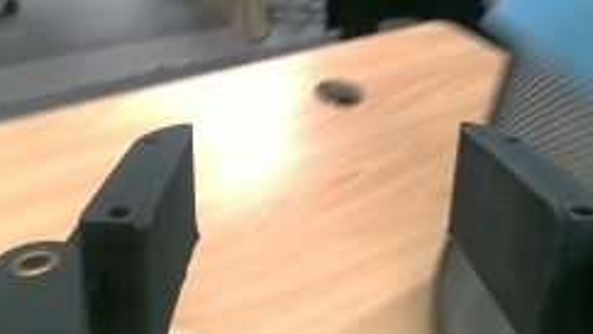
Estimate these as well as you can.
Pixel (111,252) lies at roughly 0.070 m from the camera.
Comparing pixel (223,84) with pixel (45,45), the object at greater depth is pixel (45,45).
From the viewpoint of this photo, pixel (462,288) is 0.299 m away.
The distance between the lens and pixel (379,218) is 0.405 m.
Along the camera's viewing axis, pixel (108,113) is 0.460 m out.
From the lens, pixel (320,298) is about 0.342 m away.
